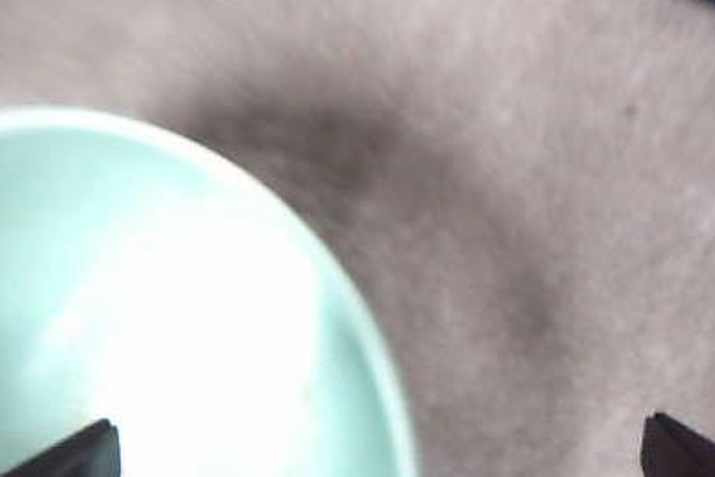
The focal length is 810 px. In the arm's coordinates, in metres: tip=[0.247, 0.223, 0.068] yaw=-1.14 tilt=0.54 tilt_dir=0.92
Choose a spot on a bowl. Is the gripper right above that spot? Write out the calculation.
Bowl: at (26, 276)
Spot straight below the gripper: (446, 413)
Error right in the picture ~ -0.080 m
Error up in the picture ~ 0.027 m
Picture right, in the arm's axes = (cos(yaw), sin(yaw)) = (cos(-1.14), sin(-1.14)) = (0.418, -0.909)
Picture up, in the arm's axes = (-sin(yaw), cos(yaw)) = (0.909, 0.418)
Move = error right * picture right + error up * picture up = -0.080 * (0.418, -0.909) + 0.027 * (0.909, 0.418) = (-0.009, 0.084) m
Goal = tip + move = (0.247, 0.223) + (-0.009, 0.084) = (0.238, 0.307) m
Length of the move = sqrt((-0.009)**2 + 0.084**2) = 0.084 m
Lined up (within 0.02 m)? 0.084 >= 0.02, so no
